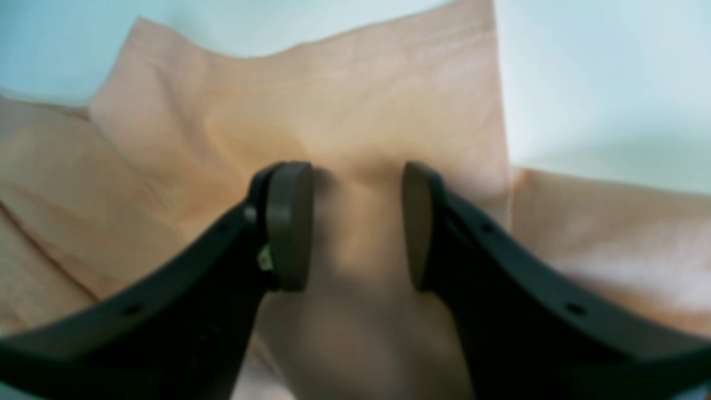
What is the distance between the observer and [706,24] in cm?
9.8

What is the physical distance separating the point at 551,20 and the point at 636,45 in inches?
1.17

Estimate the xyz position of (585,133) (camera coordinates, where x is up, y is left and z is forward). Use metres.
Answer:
(0.025, -0.086, 0.113)

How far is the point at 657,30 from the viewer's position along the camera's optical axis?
10.4 cm

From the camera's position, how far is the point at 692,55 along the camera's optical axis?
0.329 feet

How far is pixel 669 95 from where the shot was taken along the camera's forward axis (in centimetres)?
10.4

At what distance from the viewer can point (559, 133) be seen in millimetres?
116

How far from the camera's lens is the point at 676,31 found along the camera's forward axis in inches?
3.99

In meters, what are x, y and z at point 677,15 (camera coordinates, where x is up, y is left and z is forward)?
(0.063, -0.110, 0.101)

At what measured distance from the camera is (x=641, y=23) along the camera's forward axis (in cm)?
10.5

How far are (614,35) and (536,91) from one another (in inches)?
1.19

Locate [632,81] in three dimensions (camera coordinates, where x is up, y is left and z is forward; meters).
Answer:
(0.042, -0.099, 0.107)

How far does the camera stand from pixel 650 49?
104 millimetres

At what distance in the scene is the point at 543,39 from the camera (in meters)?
0.117
